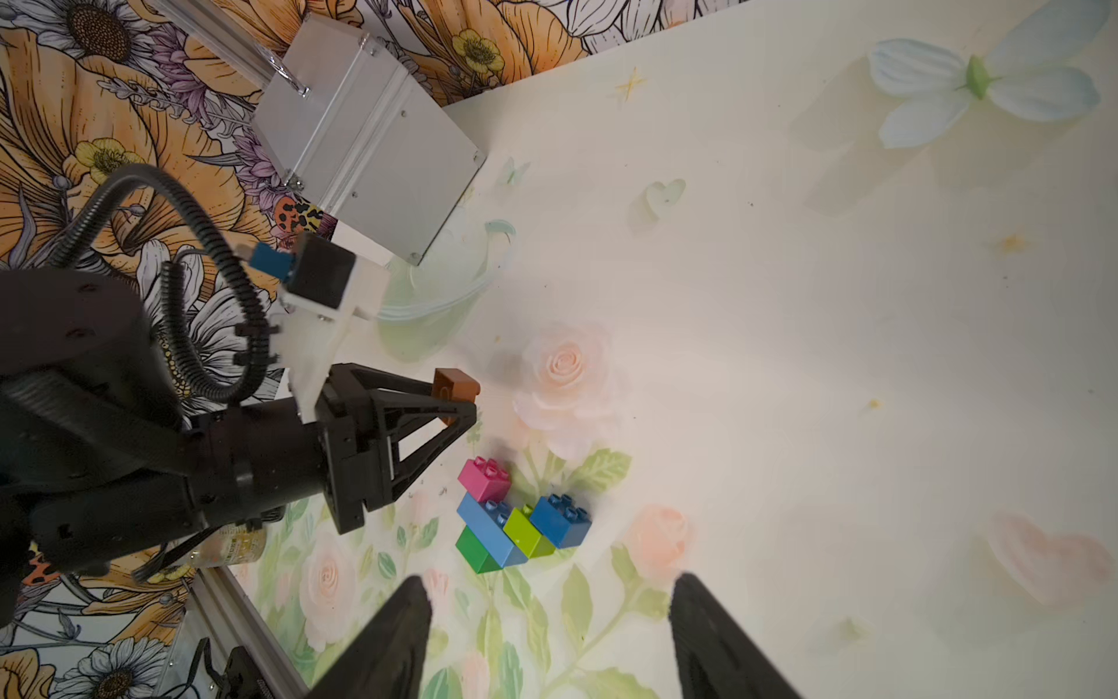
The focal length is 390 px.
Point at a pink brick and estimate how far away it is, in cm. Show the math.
Position in the image: (487, 482)
Opposite edges: (466, 462), (504, 498)
Size in the image = sqrt((504 - 466)^2 + (498 - 462)^2) = 52 px
True size ≈ 4.4 cm
Distance = focal length * true size / size in the image = 390 * 4.4 / 52 = 33.0 cm
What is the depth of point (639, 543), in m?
0.284
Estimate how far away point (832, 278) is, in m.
0.264
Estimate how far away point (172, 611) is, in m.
0.618
